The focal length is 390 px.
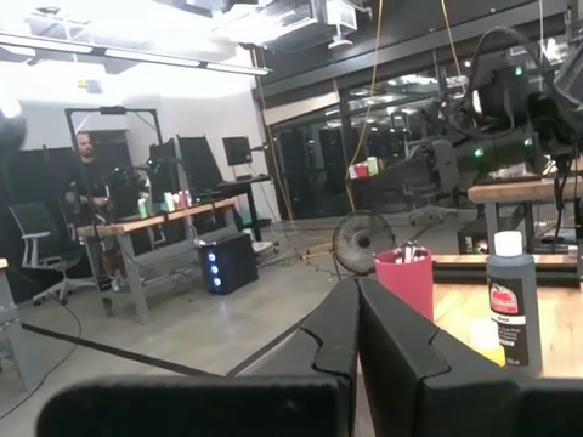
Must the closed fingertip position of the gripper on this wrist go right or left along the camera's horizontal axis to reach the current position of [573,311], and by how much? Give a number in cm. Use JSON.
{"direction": "right", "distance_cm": 38.9}

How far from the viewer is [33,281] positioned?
4.481 m

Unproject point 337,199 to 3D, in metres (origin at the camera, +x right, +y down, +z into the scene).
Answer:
(0.625, -0.253, 5.302)

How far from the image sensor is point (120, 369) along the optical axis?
257.9cm

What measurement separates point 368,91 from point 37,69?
3.699 m

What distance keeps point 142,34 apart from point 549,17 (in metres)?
4.285

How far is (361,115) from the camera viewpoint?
4967 mm

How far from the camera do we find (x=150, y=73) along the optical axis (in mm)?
4952

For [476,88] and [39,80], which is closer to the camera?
[476,88]

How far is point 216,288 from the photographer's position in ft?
11.925

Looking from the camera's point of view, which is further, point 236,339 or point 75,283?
point 75,283

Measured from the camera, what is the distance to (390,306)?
0.084m

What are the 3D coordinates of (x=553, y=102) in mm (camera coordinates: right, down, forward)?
(319, -142, 450)

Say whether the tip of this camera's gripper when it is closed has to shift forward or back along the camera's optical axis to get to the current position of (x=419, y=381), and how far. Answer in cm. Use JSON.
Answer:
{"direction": "back", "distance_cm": 5.1}

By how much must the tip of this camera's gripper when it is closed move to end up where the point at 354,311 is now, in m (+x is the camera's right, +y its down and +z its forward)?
(-0.007, 0.000, -0.026)

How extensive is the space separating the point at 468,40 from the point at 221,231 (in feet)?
10.852

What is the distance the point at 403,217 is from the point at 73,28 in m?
4.071

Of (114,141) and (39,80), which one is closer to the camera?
(114,141)

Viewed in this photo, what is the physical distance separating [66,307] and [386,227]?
3366 millimetres

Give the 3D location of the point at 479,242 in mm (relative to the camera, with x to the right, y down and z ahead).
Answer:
(1176, 149, 2364)

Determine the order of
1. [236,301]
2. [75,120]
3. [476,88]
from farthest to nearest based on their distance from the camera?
[75,120] > [236,301] > [476,88]

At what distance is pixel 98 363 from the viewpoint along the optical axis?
2751 millimetres

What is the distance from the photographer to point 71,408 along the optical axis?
3.7 centimetres

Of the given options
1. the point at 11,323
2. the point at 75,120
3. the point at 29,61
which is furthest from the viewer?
the point at 29,61

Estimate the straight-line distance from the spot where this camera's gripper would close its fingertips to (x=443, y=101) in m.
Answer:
0.442

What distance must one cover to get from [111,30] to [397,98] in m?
3.279

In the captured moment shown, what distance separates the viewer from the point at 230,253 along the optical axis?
11.873 ft
